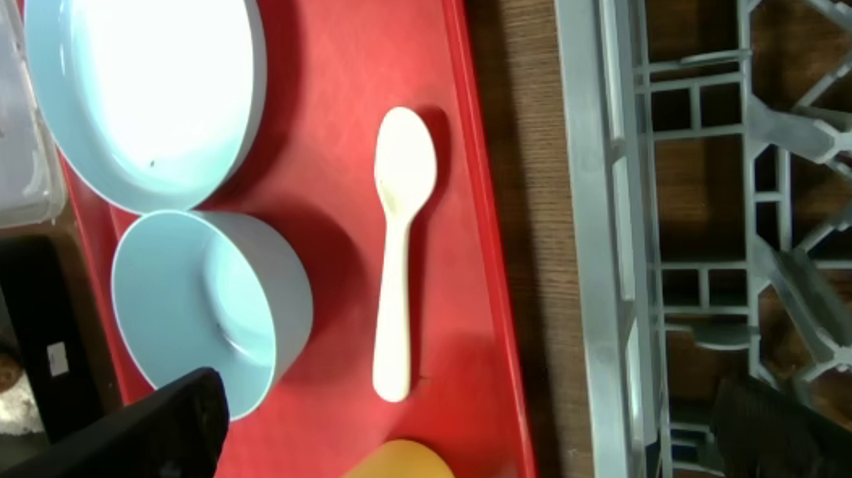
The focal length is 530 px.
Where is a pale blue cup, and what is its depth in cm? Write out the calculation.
Pixel: (209, 282)
Edges: (114, 264), (304, 344)
Size in pixels = √((304 - 114)² + (344 - 264)²) = 206 px
Real size ≈ 11.8 cm
Distance from the camera = focal length · real size / size in pixels = 530 · 11.8 / 206 = 30.4 cm
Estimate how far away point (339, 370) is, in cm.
30.6
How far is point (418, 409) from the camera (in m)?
0.288
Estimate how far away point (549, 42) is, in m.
0.228
